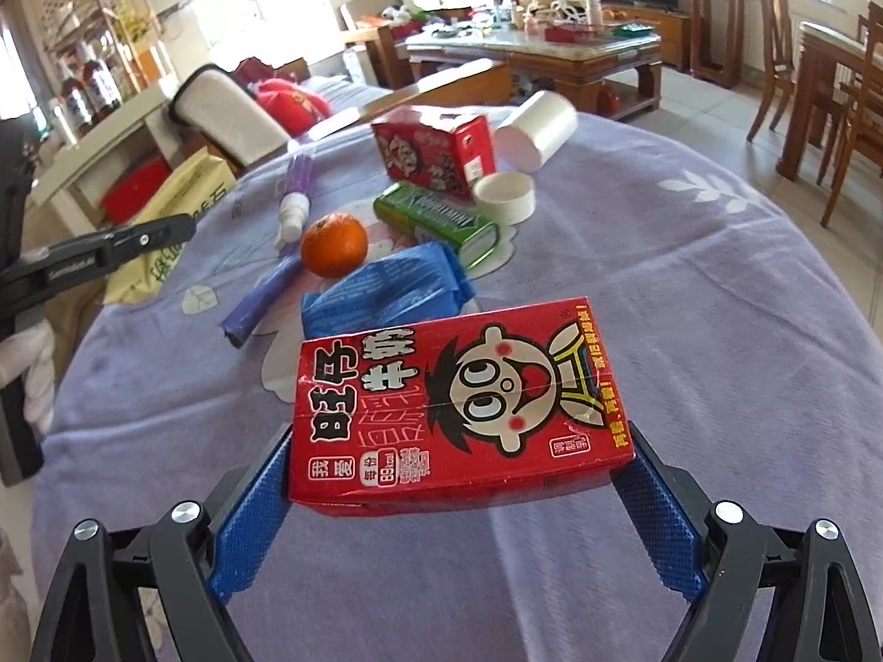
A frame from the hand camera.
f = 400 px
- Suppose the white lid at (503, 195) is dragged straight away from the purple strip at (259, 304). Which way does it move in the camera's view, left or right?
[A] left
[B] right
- [B] right
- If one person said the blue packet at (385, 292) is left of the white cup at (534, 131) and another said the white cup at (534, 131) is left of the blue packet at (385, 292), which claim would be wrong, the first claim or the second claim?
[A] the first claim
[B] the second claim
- [B] the second claim
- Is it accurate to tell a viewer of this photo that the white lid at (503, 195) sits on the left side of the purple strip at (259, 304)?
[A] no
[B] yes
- [A] no
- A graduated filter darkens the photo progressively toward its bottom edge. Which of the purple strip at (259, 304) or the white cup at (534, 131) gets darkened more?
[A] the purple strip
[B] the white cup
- [A] the purple strip
